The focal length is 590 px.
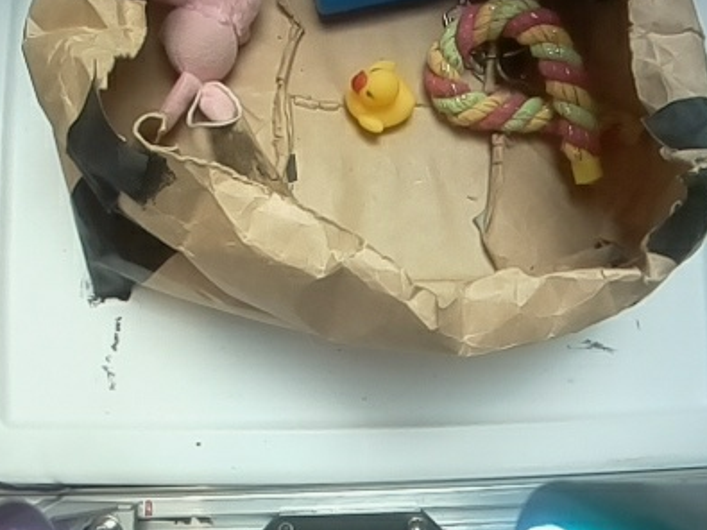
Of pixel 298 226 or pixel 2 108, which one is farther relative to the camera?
pixel 2 108

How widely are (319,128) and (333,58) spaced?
3.8 cm

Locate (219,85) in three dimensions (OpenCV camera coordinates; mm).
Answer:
(-63, -86, 284)

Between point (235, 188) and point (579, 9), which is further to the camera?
point (579, 9)

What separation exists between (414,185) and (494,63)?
2.81 inches

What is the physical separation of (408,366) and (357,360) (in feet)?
0.084

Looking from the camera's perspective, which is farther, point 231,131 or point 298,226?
point 231,131

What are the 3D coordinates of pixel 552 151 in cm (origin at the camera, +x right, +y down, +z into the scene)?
(9.9, -5.7, 31.3)

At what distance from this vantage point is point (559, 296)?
0.676 feet

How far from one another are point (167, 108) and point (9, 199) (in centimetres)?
9.9

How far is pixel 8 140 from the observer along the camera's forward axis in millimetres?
293

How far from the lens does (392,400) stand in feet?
0.948

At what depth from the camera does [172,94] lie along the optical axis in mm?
276

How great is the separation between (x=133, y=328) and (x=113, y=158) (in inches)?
4.74

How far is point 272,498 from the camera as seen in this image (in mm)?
281

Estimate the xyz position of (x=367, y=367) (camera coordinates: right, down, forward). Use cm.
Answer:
(0.8, 5.0, 29.0)

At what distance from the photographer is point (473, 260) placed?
302 mm

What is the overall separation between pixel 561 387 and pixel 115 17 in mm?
256

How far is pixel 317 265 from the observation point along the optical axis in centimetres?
18.6

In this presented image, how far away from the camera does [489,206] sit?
30.7 cm

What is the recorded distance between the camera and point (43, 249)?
0.935 ft
